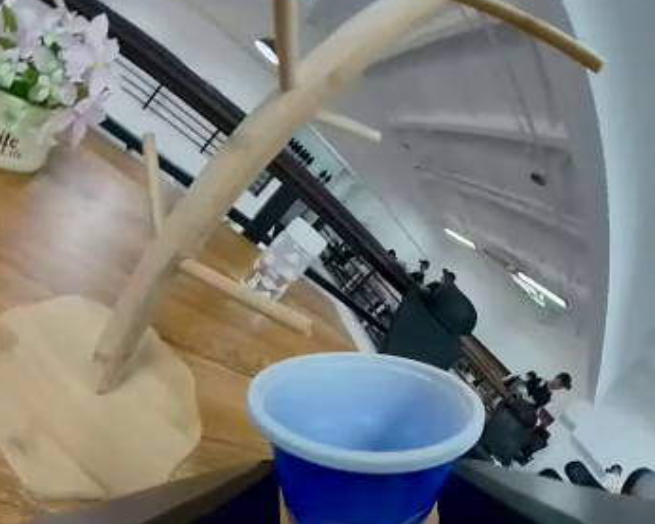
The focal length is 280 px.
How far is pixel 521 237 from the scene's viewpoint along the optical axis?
16.432 ft

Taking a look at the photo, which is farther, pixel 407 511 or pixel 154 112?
pixel 154 112

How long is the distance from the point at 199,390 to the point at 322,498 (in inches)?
7.93

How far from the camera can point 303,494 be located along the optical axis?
0.202 ft

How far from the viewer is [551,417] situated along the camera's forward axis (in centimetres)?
391.4

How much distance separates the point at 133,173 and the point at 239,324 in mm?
369

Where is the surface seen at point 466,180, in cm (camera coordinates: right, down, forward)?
(267.0, -168.8, 528.4)

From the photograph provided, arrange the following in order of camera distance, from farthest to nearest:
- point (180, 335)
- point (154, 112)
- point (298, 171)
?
point (154, 112), point (298, 171), point (180, 335)

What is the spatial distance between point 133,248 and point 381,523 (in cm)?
36.9

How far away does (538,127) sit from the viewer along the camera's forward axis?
2881mm

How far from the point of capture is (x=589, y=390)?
3170 mm

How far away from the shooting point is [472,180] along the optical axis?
17.184ft

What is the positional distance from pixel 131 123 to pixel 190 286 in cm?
622.0

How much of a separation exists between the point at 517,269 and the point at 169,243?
652.6 centimetres

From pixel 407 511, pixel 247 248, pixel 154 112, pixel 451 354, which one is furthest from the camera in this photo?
pixel 154 112

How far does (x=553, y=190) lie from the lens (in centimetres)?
333.0

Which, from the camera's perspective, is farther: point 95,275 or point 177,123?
point 177,123

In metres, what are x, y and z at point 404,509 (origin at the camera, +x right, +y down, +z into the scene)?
(0.020, 0.067, 0.057)

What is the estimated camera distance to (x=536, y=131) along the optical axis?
9.643ft

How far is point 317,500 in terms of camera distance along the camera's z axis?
60 mm

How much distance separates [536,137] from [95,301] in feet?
13.703

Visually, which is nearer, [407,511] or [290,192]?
[407,511]

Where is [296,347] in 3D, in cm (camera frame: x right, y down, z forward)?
(-5.1, 13.2, 43.2)
